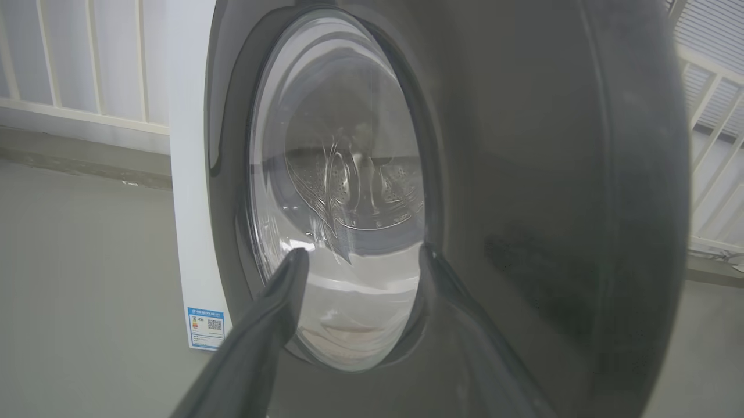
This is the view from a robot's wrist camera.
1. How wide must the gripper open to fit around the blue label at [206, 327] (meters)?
0.075 meters.
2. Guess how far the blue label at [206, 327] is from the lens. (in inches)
22.1 inches.
